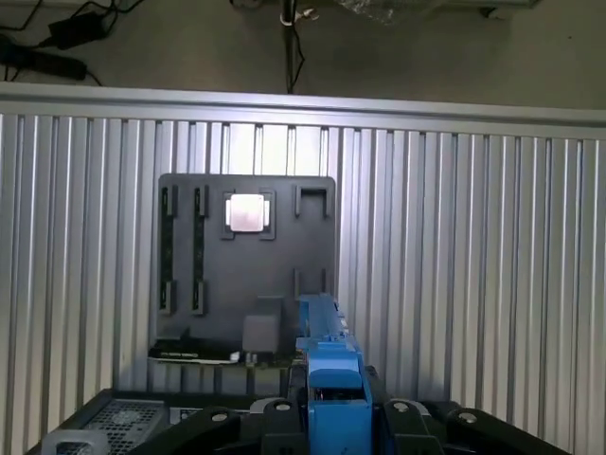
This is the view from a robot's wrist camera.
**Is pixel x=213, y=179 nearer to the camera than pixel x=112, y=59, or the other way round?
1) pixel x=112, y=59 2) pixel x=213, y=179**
2

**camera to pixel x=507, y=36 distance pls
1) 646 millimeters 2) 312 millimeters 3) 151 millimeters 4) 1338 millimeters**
4

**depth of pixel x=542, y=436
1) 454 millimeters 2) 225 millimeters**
1

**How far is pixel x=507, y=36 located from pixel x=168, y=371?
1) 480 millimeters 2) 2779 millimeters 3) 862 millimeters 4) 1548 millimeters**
4

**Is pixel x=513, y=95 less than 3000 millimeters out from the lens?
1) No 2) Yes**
2

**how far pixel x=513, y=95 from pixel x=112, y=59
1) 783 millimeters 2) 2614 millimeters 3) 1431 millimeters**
3

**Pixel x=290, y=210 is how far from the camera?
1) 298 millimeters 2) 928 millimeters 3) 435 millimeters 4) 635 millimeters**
3

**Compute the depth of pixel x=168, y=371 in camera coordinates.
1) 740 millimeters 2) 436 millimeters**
2

